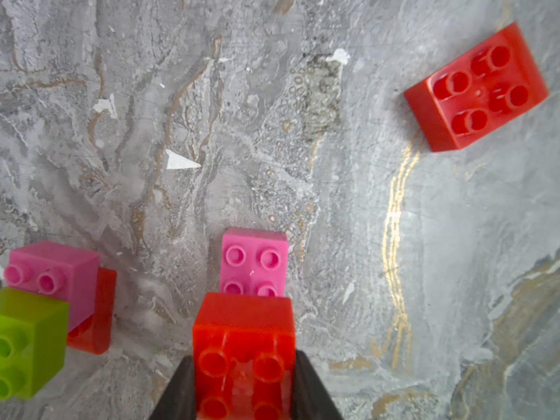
To nest the red lego brick at (474, 95) onto the pink brick at (52, 270), which horizontal direction must the red lego brick at (474, 95) move as the camera sees it: left or right?
left
Reading the image from its left edge, does the lime green brick at (12, 330) come later than the red lego brick at (474, 95)?
no
If the left and right halves of the photo were swapped, would the pink brick at (52, 270) end up in the right half?
yes
